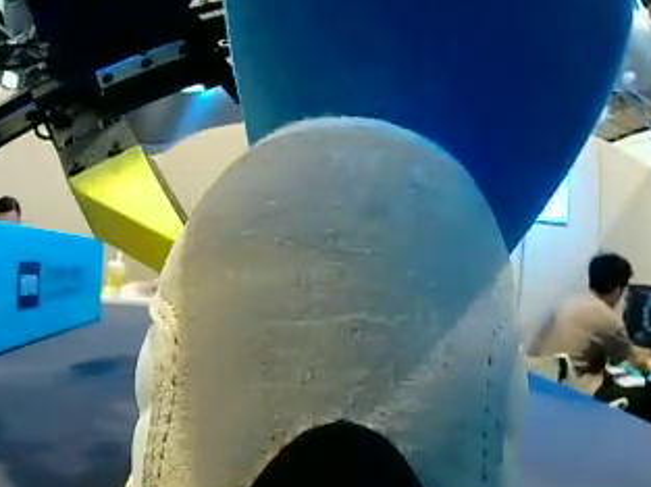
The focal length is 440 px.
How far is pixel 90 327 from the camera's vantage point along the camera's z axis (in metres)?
0.58

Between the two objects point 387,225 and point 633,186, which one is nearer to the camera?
point 387,225

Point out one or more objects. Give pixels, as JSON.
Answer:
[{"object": "insole", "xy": [429, 17]}]

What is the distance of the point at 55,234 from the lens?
1.658 ft

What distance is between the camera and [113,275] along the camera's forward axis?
181.6 centimetres

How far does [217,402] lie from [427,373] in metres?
0.03

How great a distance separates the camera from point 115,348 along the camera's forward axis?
1.515ft

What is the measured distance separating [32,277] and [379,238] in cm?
51.7

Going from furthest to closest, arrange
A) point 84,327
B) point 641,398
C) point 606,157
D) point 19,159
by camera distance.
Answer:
point 606,157, point 19,159, point 641,398, point 84,327

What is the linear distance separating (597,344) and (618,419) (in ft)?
5.45

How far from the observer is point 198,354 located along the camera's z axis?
63 mm

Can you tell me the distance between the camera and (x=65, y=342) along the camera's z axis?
46.6 centimetres

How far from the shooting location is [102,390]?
0.30 meters

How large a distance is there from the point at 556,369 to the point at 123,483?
73.40 inches

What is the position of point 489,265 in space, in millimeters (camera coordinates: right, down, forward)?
(27, 3, 70)

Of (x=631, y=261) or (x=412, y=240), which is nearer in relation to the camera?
(x=412, y=240)

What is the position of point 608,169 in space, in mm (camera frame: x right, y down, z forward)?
(1733, -552, 2317)

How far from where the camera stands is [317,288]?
0.211 ft
